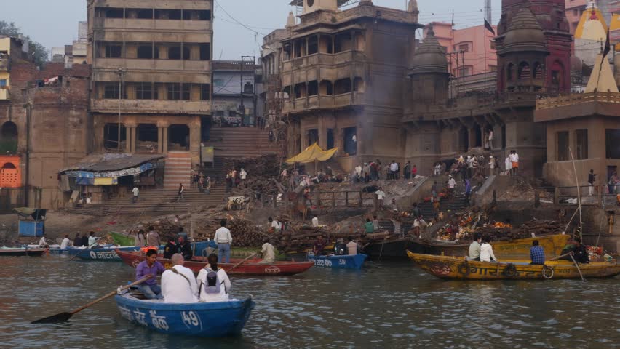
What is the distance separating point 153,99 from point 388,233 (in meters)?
30.4

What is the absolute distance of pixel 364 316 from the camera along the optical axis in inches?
834

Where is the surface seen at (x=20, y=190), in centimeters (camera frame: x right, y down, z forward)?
(-2032, 115, 6144)

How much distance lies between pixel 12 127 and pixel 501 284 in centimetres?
4735

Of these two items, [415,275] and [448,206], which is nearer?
[415,275]

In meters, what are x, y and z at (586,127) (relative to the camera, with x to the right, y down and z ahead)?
(13.29, -2.26, 42.09)

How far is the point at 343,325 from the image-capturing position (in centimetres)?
1980

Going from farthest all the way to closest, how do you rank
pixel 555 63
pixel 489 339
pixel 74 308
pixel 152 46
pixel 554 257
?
pixel 152 46 > pixel 555 63 > pixel 554 257 > pixel 74 308 > pixel 489 339

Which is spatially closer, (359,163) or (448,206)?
(448,206)

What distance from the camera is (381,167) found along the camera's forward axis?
184 ft

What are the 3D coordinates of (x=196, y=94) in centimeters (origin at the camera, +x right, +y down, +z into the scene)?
(-839, -587, 6444)

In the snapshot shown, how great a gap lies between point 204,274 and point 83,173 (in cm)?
4128

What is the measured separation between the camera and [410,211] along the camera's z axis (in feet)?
146

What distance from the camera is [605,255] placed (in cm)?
3309

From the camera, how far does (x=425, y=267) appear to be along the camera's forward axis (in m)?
28.2

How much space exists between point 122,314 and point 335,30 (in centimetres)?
4091

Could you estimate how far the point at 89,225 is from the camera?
52719 millimetres

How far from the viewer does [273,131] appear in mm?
65812

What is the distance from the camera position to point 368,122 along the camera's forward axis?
57125mm

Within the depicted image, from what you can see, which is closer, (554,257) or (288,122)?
(554,257)

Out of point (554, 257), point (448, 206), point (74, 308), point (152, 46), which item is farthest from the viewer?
point (152, 46)

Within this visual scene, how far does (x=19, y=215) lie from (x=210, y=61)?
18.7 m

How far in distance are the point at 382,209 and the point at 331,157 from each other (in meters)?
14.5
